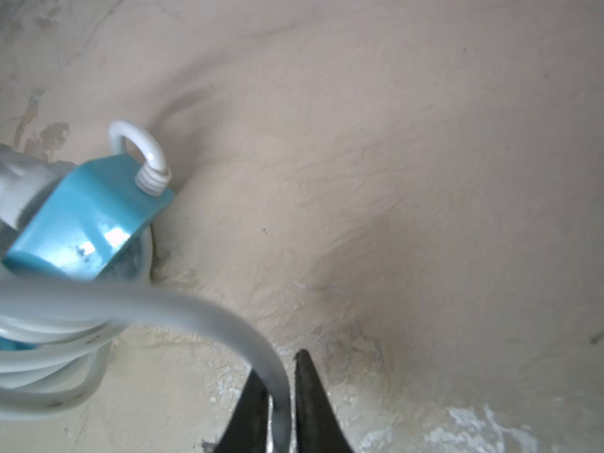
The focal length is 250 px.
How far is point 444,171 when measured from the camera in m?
0.118

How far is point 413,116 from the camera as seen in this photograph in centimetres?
12.4

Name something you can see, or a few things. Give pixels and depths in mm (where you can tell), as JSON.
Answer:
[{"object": "cord", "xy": [160, 302]}, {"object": "teal strip", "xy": [89, 219], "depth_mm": 98}]

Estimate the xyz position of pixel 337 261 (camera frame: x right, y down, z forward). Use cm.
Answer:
(1.7, 1.6, 12.6)

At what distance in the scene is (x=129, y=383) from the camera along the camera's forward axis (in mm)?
150

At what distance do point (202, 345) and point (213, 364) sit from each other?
0.011 meters

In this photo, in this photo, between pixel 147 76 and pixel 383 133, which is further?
pixel 147 76

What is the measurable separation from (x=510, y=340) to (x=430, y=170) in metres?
0.070

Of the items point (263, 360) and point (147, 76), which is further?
point (147, 76)

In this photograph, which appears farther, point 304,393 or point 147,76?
point 147,76

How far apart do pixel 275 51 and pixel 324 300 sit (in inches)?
5.30

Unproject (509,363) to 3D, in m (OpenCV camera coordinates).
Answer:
(0.080, 0.049, 0.105)

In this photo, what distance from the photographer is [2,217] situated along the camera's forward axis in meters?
0.096

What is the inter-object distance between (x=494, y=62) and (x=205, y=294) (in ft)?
0.576

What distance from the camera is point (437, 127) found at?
0.121m

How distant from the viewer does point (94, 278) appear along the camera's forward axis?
0.348 feet

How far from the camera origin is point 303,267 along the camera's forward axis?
13.0 centimetres

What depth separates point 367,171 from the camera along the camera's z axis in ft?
0.417
